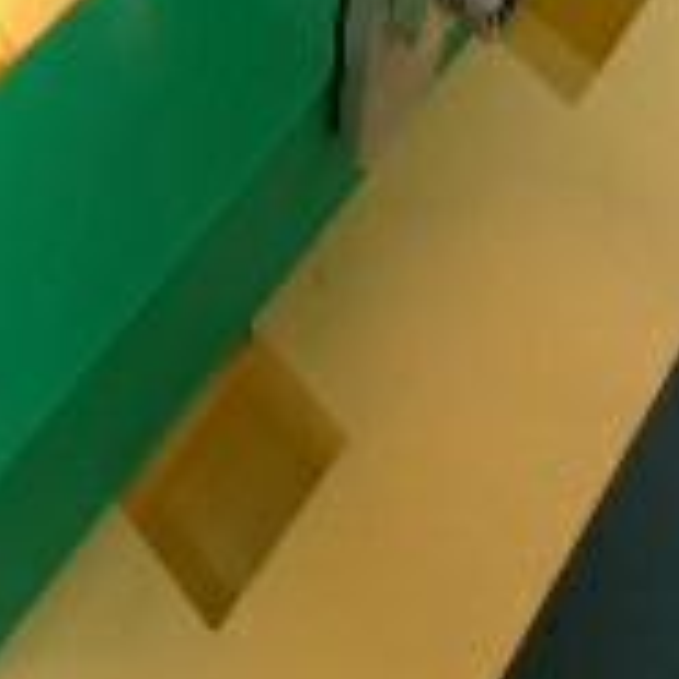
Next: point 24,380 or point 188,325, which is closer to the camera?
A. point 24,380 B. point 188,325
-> A. point 24,380
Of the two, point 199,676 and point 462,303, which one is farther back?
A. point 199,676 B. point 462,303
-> B. point 462,303
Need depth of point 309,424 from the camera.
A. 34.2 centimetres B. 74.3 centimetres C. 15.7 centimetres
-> C. 15.7 centimetres
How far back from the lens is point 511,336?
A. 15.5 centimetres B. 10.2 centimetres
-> A. 15.5 centimetres
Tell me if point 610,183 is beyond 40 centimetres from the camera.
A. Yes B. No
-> B. No
